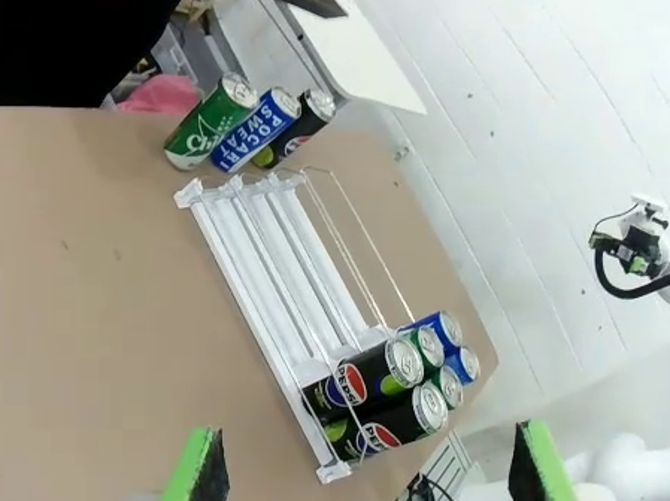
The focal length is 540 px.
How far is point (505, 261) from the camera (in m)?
1.943
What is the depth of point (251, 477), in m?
0.521
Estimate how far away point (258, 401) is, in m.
0.578
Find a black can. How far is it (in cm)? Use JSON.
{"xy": [387, 370], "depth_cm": 53.1}
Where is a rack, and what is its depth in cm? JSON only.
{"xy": [297, 303], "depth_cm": 68.8}
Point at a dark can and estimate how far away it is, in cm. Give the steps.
Pixel: (317, 105)
Endpoints: (257, 166), (329, 94)
Span in the image = √((329 - 257)² + (166 - 94)²) = 102 px
Real span ≈ 14.5 cm
Depth = focal length × real span / span in the image = 540 × 14.5 / 102 = 76.8 cm
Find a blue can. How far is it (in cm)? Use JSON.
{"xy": [278, 109], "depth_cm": 65.3}
